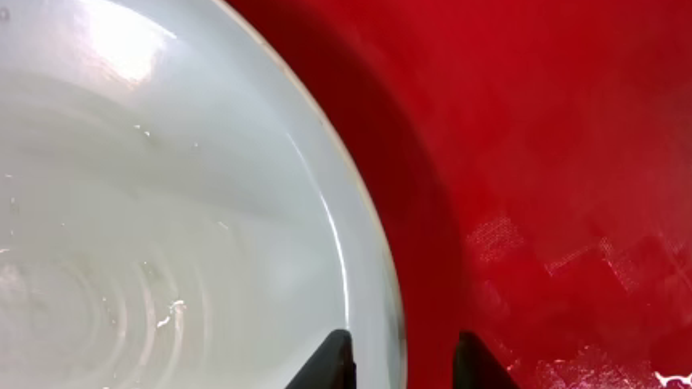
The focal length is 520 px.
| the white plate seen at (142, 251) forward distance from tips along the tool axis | 30 millimetres |
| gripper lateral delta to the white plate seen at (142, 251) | 61 millimetres left |
